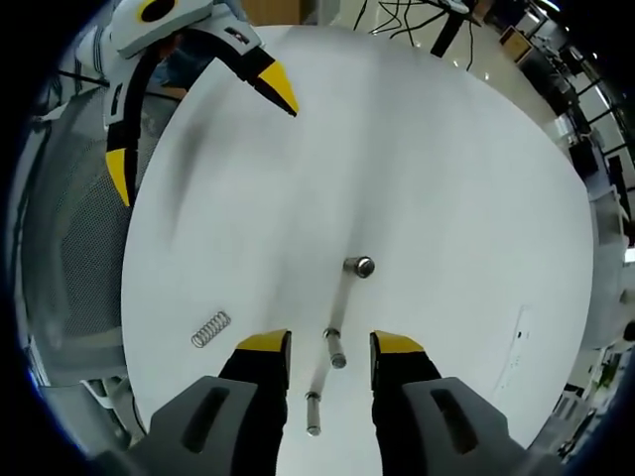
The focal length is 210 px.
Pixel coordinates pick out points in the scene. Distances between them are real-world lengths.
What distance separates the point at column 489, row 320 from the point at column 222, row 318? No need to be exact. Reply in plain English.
Straight line: 0.32 metres.
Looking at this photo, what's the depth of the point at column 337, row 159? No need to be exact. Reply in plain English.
About 0.20 metres from the camera.
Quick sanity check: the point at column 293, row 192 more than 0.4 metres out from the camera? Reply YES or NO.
NO
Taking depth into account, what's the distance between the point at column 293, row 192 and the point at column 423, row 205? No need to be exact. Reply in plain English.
approx 0.14 metres
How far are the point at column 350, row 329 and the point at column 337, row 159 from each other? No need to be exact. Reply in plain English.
Straight line: 0.17 metres.
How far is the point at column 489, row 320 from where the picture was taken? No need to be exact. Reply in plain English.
Maybe 0.20 metres.
